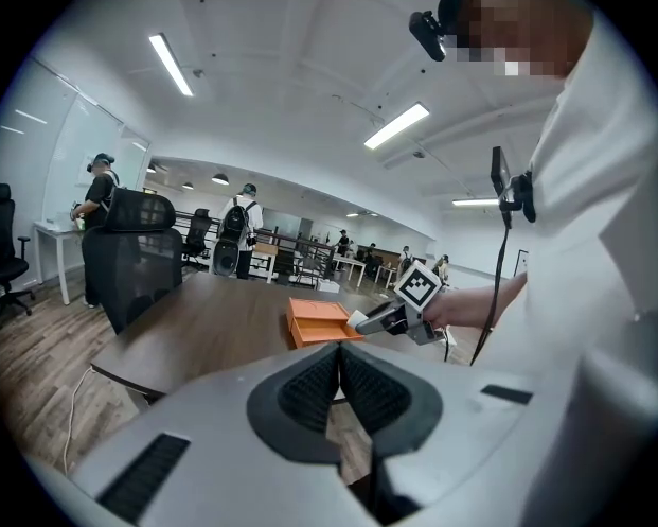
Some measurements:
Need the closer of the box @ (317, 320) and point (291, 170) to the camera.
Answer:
the box @ (317, 320)
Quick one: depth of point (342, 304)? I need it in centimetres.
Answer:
99.7 centimetres
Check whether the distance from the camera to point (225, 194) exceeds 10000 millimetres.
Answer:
no
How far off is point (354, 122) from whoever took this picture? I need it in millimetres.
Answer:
2320 millimetres
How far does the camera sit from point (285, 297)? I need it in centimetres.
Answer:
87.1 centimetres
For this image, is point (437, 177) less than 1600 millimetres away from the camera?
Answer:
no
